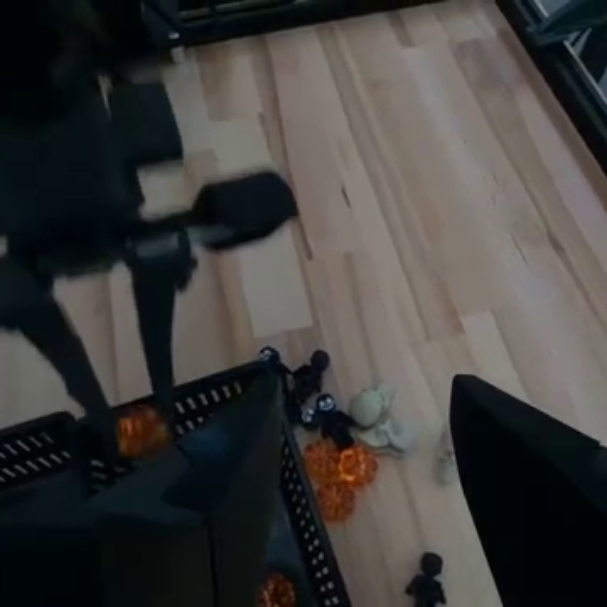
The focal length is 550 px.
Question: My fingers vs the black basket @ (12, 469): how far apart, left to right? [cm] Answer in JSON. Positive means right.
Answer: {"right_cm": -18.3}

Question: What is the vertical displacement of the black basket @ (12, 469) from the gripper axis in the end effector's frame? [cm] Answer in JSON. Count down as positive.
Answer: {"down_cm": 14.1}

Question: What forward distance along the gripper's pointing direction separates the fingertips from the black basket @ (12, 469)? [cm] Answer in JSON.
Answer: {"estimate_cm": 16.4}

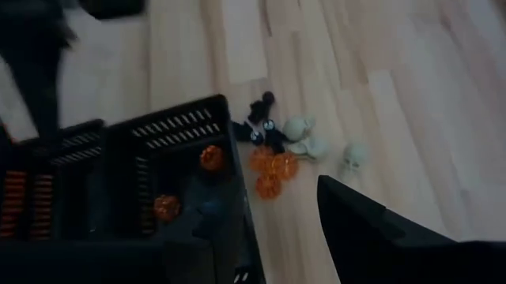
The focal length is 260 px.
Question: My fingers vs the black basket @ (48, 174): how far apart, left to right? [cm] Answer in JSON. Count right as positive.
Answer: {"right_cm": -22.7}

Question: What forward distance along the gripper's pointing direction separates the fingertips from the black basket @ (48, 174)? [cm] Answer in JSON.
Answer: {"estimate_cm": 14.1}

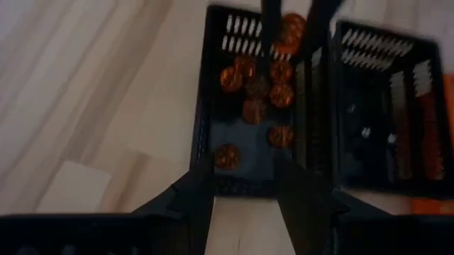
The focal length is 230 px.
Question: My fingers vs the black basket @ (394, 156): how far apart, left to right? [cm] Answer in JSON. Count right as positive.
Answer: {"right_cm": 16.8}

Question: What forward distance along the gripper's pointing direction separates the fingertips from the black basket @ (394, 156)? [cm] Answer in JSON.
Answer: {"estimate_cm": 12.4}

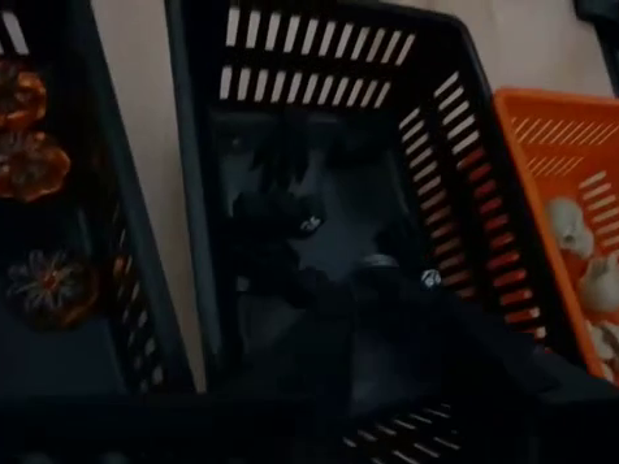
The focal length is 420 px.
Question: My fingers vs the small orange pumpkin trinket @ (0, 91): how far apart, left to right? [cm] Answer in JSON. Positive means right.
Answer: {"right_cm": -12.9}

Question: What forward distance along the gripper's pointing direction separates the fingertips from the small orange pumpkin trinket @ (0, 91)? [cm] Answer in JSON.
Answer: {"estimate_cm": 4.9}

